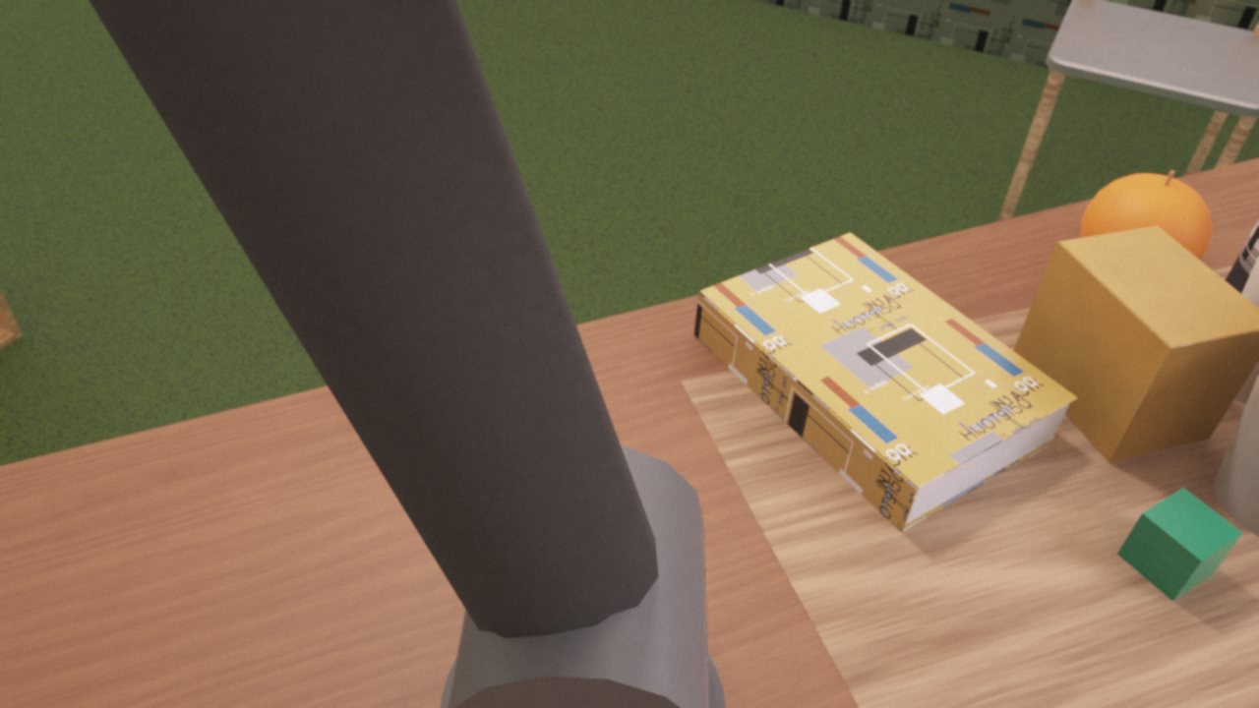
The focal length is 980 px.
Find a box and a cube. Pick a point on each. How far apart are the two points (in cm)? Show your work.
Box: at (1140, 340), depth ≈ 50.8 cm
Cube: at (1178, 543), depth ≈ 46.4 cm
Offset in the image plane ≈ 9.7 cm
Depth offset = 50.8 - 46.4 = 4.4 cm
Total distance = sqrt(offset in the image plane^2 + depth offset^2) = sqrt(9.7^2 + 4.4^2) = 10.7 cm
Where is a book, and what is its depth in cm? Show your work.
Location: (880, 376)
Opposite edges: (776, 262), (999, 474)
Size in pixels = sqrt((999 - 776)^2 + (474 - 262)^2) = 308 px
Actual size ≈ 18.4 cm
Distance from the camera = focal length * actual size / size in pixels = 980 * 18.4 / 308 = 58.5 cm
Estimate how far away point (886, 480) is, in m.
0.498
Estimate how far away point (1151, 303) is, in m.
0.515
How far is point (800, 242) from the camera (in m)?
2.336
